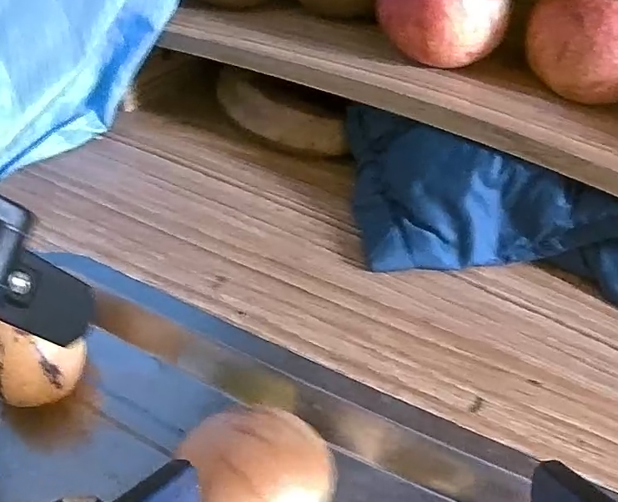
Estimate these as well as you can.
which nearer the spot at (x=43, y=379) vs the spot at (x=430, y=227): the spot at (x=43, y=379)
closer to camera (the spot at (x=517, y=174) vs the spot at (x=338, y=158)): the spot at (x=517, y=174)
distance between the spot at (x=430, y=227) and the spot at (x=525, y=162): 5.4 cm
